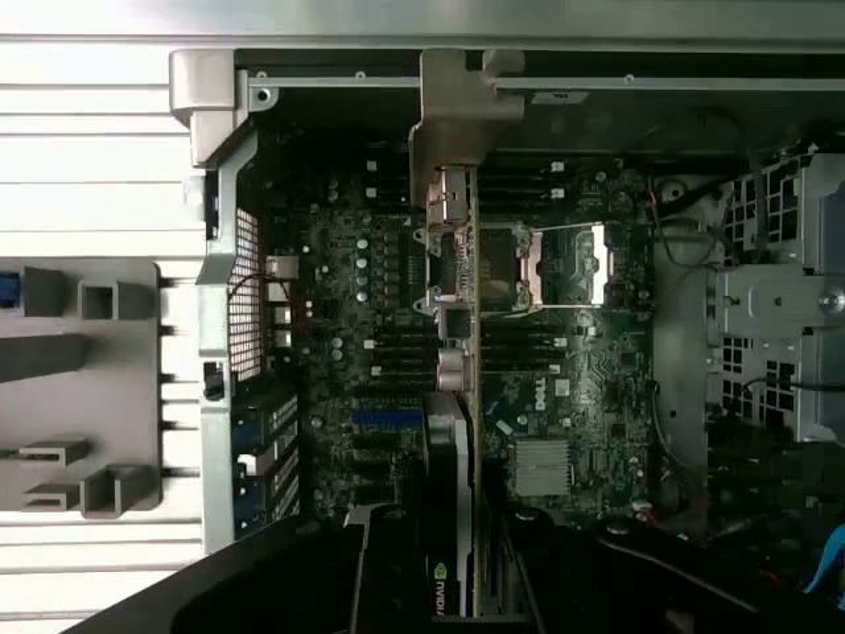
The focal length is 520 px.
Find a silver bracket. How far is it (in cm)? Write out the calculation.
Pixel: (763, 300)
Endpoints: (780, 264), (780, 337)
Span in the image = 337 − 264 = 73 px
Real span ≈ 4.8 cm
Depth = focal length × real span / span in the image = 520 × 4.8 / 73 = 34.2 cm
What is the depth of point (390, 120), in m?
0.335
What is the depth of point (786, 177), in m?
0.355
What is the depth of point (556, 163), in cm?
39.9
